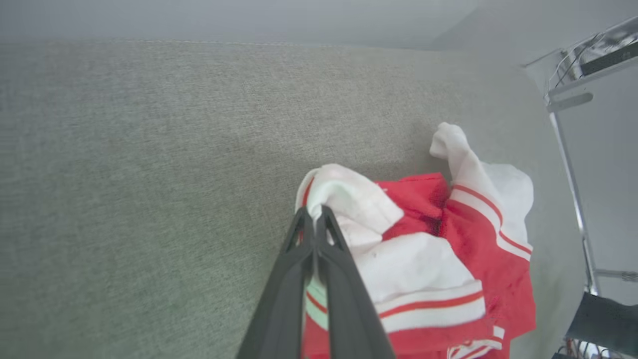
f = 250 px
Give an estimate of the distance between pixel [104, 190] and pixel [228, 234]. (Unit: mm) 78 millimeters
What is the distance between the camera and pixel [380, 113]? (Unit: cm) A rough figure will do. 26 centimeters
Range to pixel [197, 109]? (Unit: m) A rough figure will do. 0.18 meters
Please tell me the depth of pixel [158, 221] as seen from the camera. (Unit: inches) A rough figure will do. 6 inches
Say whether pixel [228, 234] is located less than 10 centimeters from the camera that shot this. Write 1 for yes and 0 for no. 0
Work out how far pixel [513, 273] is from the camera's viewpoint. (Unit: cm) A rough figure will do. 21 centimeters
